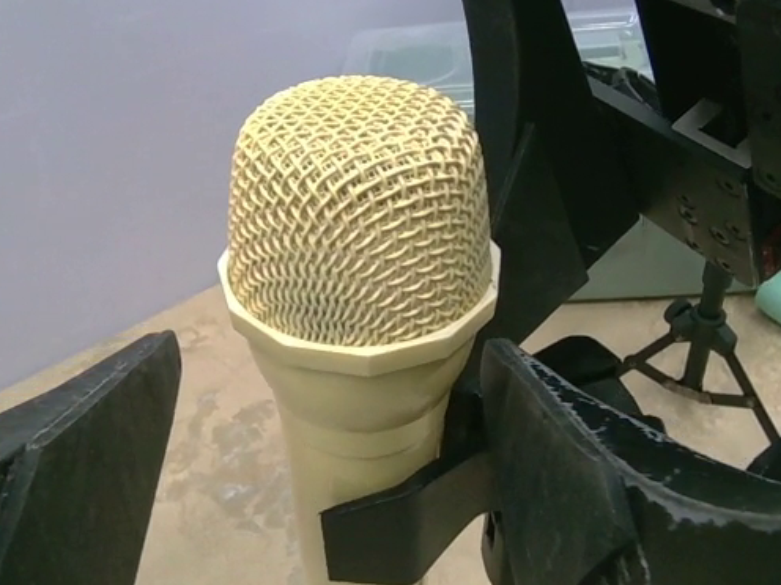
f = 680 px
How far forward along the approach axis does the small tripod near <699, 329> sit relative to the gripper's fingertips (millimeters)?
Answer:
About 186 mm, forward only.
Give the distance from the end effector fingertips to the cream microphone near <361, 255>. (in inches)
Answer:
It measures 2.1 in.
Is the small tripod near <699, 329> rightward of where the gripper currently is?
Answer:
Yep
